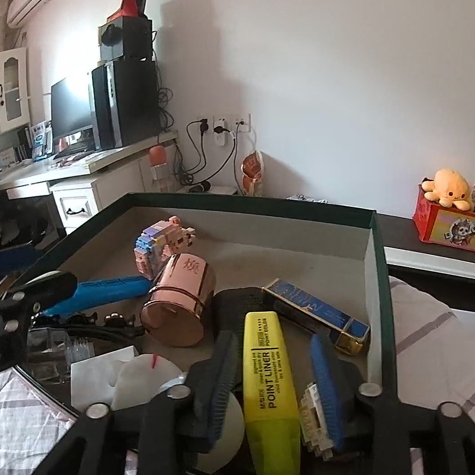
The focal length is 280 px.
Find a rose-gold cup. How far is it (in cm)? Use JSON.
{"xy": [183, 308], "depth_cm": 16.1}
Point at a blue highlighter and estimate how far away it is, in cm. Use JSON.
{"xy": [111, 288], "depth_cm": 19.0}
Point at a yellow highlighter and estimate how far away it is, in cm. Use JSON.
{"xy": [271, 389], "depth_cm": 12.5}
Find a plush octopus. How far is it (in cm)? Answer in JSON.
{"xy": [450, 187], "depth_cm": 78.1}
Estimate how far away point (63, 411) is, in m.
0.093
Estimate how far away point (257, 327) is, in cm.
15.9
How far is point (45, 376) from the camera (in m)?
0.133
